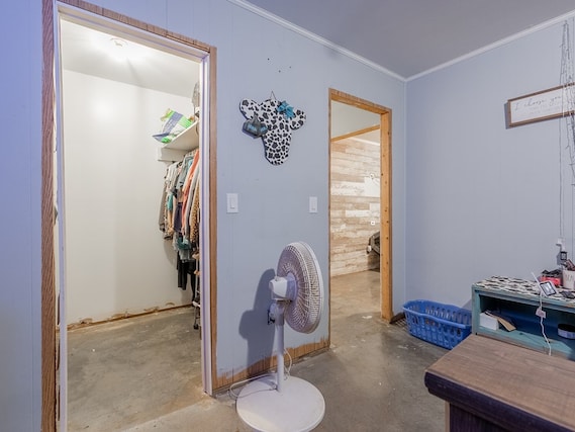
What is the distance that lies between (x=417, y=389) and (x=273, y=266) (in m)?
1.13

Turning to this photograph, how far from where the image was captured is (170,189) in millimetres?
2797

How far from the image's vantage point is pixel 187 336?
2.44 metres

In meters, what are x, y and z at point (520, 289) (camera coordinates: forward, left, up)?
(1.88, -1.45, -0.46)

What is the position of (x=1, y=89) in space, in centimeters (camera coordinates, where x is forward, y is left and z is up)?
(113, 117, 52)

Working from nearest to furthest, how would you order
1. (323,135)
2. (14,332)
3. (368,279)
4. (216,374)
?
(14,332) < (216,374) < (323,135) < (368,279)

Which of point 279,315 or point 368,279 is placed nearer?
point 279,315

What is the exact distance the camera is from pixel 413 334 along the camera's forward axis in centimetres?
247

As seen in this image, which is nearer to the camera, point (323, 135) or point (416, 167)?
point (323, 135)

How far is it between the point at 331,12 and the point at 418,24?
0.62m

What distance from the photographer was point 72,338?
2.35 meters

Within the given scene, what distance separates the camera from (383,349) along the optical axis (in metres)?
2.25

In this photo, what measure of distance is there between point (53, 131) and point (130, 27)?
0.63 m

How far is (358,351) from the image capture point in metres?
2.22

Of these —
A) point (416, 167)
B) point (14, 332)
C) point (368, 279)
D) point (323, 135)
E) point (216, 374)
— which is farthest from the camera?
point (368, 279)

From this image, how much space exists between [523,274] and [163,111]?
11.4 feet

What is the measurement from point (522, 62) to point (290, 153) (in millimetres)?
1791

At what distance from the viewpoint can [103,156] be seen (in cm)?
271

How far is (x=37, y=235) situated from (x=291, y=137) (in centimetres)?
149

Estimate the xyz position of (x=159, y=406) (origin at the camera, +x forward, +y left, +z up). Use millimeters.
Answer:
(1564, 711, -1048)

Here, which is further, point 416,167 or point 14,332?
point 416,167

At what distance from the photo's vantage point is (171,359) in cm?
205

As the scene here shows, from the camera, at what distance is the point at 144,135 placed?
292 centimetres
